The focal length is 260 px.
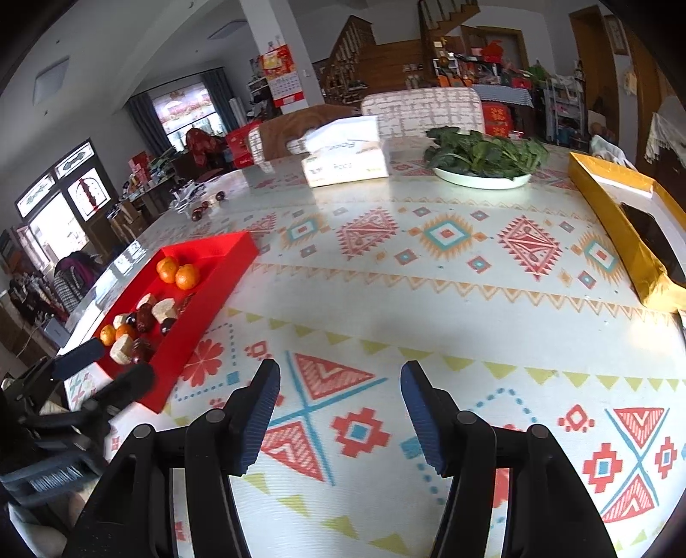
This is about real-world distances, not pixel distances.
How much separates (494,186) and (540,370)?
0.860 ft

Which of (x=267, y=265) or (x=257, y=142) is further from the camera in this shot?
(x=257, y=142)

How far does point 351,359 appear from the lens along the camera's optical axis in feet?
0.606

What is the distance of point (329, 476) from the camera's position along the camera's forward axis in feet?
0.423

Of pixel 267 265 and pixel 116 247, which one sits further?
pixel 116 247

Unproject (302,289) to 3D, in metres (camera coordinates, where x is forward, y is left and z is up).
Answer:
(0.254, 0.036, 0.006)

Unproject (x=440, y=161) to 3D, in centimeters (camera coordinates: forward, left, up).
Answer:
(32.2, -14.5, 19.3)

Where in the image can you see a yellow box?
[622, 223]

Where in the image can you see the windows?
[60, 202]

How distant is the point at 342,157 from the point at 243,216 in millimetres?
208

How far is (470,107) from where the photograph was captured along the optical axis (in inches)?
24.01

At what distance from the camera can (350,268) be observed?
25.6cm

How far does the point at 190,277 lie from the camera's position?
0.988ft

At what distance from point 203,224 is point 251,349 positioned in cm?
41.4

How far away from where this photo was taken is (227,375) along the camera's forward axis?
0.669ft

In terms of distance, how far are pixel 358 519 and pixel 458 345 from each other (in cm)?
12.9

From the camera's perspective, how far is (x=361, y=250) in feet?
0.890

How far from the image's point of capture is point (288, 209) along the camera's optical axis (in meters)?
0.407

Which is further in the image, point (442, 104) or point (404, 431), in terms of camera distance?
point (442, 104)
